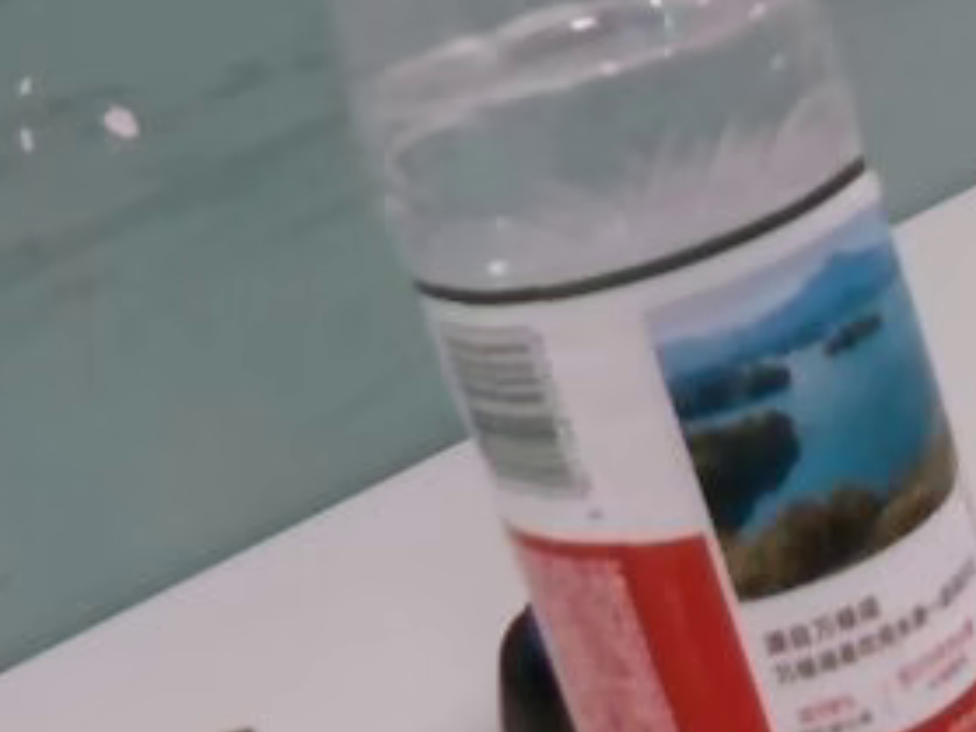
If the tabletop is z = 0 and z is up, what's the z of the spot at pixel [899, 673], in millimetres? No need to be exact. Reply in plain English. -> Relative to the tabletop, the height of the spot at pixel [899, 673] is 68 millimeters.
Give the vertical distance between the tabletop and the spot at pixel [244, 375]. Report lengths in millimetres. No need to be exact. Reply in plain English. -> Relative to the tabletop, the height of the spot at pixel [244, 375] is 45 millimeters.
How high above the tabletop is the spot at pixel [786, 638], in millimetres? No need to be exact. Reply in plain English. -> Measured up from the tabletop, the spot at pixel [786, 638] is at 78 millimeters.
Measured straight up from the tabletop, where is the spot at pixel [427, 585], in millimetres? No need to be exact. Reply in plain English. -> Relative to the tabletop, the height of the spot at pixel [427, 585] is 0 millimeters.
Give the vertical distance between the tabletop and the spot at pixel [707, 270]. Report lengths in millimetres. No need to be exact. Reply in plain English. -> The spot at pixel [707, 270] is 128 millimeters above the tabletop.
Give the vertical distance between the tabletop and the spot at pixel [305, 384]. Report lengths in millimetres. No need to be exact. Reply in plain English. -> Relative to the tabletop, the height of the spot at pixel [305, 384] is 35 millimeters.
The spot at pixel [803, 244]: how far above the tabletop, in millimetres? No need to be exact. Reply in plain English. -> Relative to the tabletop, the height of the spot at pixel [803, 244] is 127 millimeters.
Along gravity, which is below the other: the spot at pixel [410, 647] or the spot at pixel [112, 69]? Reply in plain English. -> The one that's lower is the spot at pixel [410, 647].
